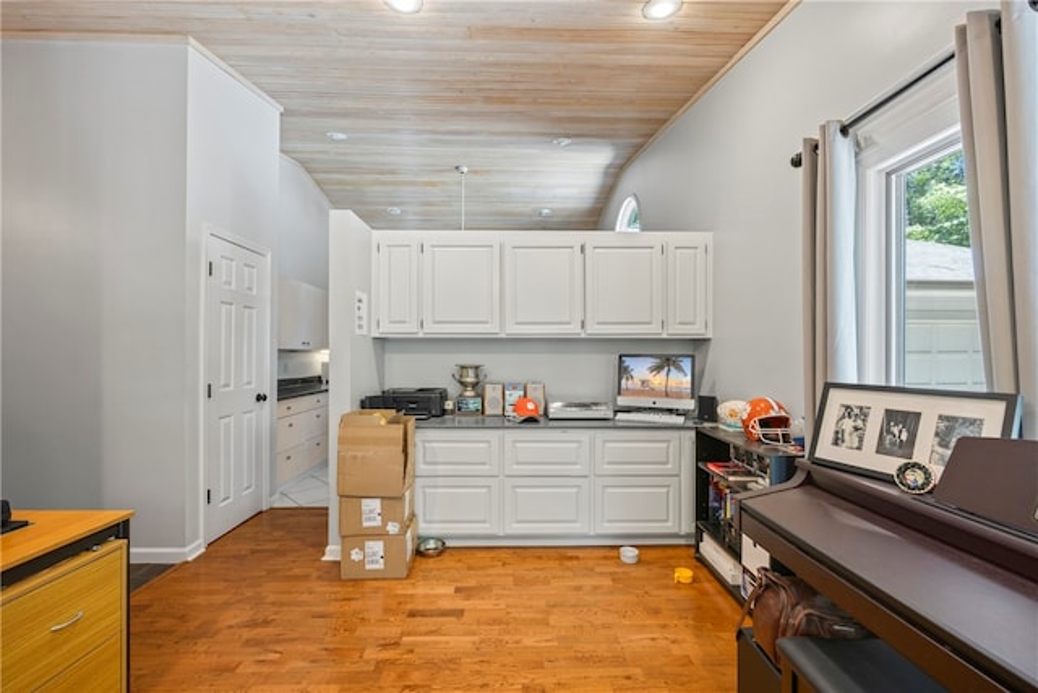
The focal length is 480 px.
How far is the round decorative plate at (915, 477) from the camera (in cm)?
133.4
